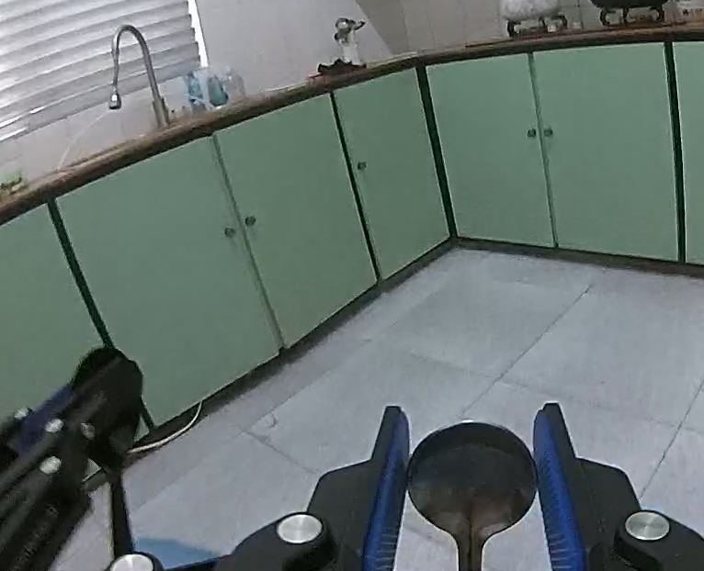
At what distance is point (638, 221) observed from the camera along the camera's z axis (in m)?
1.59

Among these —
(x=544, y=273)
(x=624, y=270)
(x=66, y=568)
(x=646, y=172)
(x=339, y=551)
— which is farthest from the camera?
(x=544, y=273)

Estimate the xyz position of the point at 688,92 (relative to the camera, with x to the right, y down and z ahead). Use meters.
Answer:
(0.902, -0.541, 1.282)

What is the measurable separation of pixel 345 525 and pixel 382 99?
193.4 cm

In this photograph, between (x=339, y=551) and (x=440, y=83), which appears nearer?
(x=339, y=551)

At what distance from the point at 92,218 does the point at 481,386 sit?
107.3cm

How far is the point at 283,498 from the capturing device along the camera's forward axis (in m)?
1.22

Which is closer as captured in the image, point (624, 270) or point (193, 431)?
point (193, 431)

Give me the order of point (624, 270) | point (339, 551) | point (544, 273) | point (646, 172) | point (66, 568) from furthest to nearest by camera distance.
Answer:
point (544, 273) > point (624, 270) > point (646, 172) > point (66, 568) > point (339, 551)

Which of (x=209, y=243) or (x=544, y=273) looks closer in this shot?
(x=209, y=243)

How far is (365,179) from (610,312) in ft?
2.98

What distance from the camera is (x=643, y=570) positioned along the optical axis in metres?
0.06

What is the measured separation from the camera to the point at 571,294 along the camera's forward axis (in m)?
1.67

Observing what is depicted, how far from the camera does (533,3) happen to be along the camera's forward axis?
1.72m

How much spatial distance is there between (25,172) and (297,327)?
3.452 feet

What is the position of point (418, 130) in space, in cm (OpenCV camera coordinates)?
(23.4, -56.9, 201.7)

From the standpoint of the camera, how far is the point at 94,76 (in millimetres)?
1710

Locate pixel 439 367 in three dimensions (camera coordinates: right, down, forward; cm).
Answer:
(23.6, 22.5, 151.8)

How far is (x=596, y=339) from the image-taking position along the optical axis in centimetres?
141.8

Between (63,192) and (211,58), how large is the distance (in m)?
0.98

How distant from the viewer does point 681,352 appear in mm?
1243

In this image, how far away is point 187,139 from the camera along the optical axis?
4.722ft

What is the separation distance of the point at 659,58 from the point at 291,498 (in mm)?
1486
